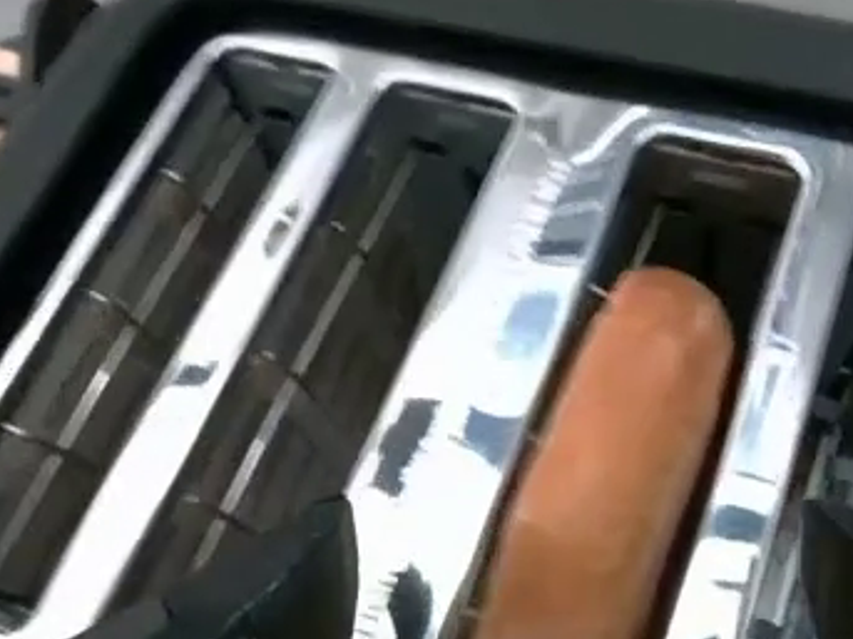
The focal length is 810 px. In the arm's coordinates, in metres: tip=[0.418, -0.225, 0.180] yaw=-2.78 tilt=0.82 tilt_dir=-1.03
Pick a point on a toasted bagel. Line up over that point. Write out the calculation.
Toasted bagel: pixel (588, 540)
Spot straight below the gripper: (581, 535)
Error right in the picture: about 0.001 m
Error up in the picture: about -0.001 m
Picture right, in the arm's axes = (cos(yaw), sin(yaw)) = (cos(-2.78), sin(-2.78)) = (-0.935, -0.354)
Picture up, in the arm's axes = (-sin(yaw), cos(yaw)) = (0.354, -0.935)
Move = error right * picture right + error up * picture up = 0.001 * (-0.935, -0.354) + (-0.001) * (0.354, -0.935) = (-0.001, 0.001) m
New position = tip + move = (0.418, -0.225) + (-0.001, 0.001) = (0.417, -0.224) m
Distance to move = sqrt((-0.001)^2 + 0.001^2) = 0.001 m
Lined up to begin with (within 0.02 m)? 0.001 < 0.02, so yes
